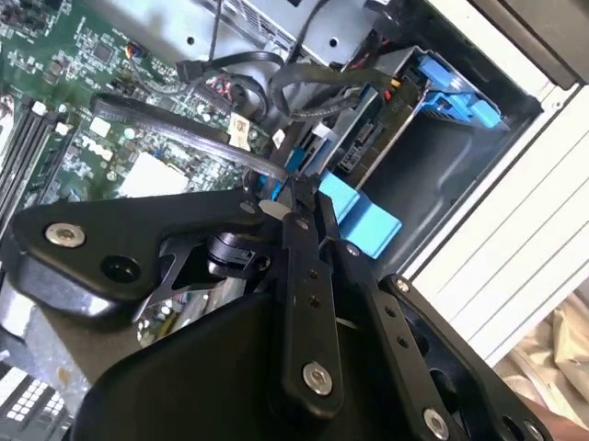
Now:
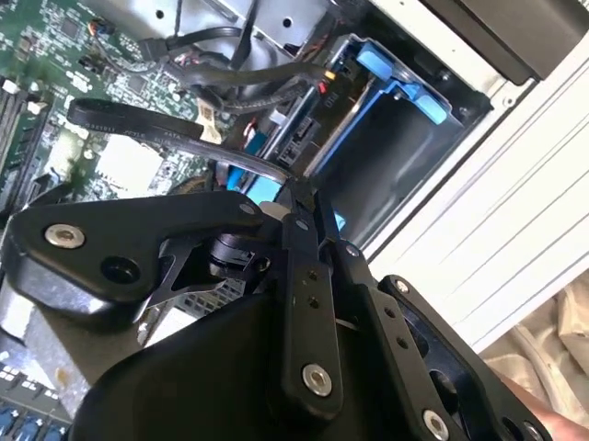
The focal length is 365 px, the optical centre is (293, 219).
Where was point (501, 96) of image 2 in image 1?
[550, 99]
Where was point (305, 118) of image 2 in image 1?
[365, 126]
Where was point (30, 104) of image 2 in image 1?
[59, 124]
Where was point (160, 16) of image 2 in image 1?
[191, 42]
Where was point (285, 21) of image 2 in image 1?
[331, 41]
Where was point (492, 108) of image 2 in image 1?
[542, 111]
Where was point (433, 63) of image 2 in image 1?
[490, 70]
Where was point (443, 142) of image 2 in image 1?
[488, 147]
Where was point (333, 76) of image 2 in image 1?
[398, 84]
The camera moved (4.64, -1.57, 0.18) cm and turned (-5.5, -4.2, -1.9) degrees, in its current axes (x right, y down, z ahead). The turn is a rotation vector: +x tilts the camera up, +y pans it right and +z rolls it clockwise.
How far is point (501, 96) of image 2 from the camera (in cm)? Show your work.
In image 1: (550, 99)
Lens distortion: small
Without the rotation = (550, 99) rotated by (5.5, 4.2, 1.9) degrees = (608, 60)
Shift in x = 608 − 501 = 107 px
Pixels from centre = 608 − 293 = 315 px
Depth = (focal length × move right − pixels from centre × move ahead) / shift = (365 × 4.64 − 315 × 0.18) / 107 = (1693.6 − 56.7) / 107 = 1636.9 / 107 = 15.3 cm
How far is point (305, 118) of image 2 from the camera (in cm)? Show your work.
In image 1: (365, 126)
Lens distortion: small
Without the rotation = (365, 126) rotated by (5.5, 4.2, 1.9) degrees = (400, 89)
Shift in x = 400 − 305 = 95 px
Pixels from centre = 400 − 293 = 107 px
Depth = (focal length × move right − pixels from centre × move ahead) / shift = (365 × 4.64 − 107 × 0.18) / 95 = (1693.6 − 19.26) / 95 = 1674.34 / 95 = 17.6 cm
